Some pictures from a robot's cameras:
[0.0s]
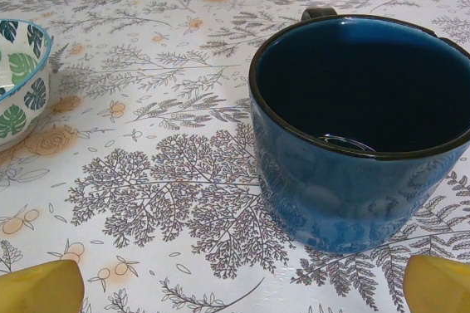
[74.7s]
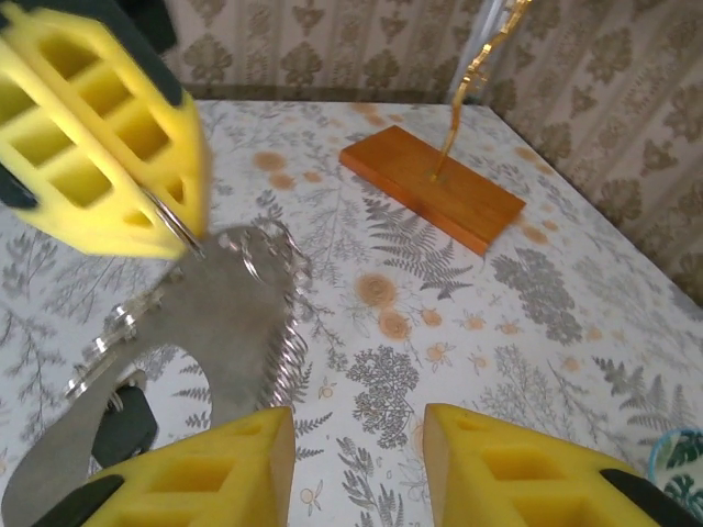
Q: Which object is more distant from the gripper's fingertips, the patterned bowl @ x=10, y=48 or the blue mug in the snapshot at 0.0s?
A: the patterned bowl
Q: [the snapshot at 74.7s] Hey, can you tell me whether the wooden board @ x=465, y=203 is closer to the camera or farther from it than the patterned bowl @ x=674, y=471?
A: farther
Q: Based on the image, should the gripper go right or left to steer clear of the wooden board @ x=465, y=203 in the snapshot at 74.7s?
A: left
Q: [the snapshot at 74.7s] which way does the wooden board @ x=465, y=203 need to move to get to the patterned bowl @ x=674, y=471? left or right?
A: right
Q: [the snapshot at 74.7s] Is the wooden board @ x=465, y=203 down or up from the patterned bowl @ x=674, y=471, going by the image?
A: up
